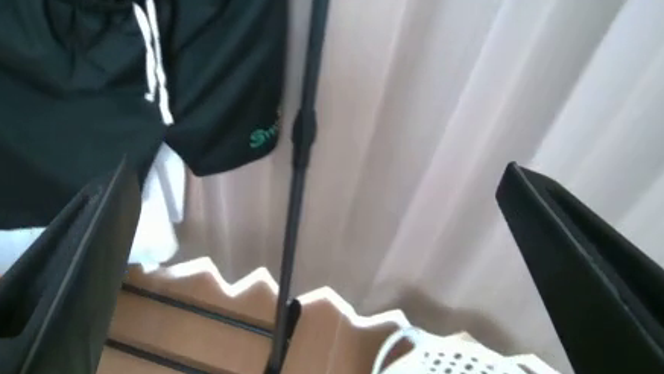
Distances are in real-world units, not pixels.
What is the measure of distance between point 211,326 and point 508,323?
75.8cm

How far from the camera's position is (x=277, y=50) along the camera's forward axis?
722mm

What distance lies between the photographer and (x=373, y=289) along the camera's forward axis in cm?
123.0

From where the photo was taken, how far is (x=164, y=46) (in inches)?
23.58

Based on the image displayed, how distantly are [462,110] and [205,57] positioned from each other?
403 mm

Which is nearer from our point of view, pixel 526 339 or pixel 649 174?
pixel 649 174

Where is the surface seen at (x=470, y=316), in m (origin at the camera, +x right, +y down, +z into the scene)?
(0.340, 0.323, 1.240)

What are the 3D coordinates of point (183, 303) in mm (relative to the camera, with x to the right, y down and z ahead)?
(-412, 320, 1304)

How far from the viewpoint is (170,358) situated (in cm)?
120.4

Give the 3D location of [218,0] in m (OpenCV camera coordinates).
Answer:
(-0.143, -0.232, 0.605)

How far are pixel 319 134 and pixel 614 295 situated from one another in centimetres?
80.9

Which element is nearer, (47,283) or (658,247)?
(47,283)

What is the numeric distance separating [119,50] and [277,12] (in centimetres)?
22.6

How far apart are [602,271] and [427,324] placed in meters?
1.277

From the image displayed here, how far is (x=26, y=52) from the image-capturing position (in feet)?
1.650

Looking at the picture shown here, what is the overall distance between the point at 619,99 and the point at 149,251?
88.2 centimetres

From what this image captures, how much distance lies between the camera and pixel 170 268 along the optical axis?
4.474ft

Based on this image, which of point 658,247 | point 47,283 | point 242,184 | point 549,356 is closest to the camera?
point 47,283

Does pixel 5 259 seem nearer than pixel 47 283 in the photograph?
No

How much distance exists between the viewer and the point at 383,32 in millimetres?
762

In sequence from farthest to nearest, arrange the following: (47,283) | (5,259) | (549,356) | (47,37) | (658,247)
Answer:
(549,356) → (658,247) → (5,259) → (47,37) → (47,283)

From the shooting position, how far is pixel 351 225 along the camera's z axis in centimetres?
116.7

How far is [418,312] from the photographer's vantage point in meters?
1.294
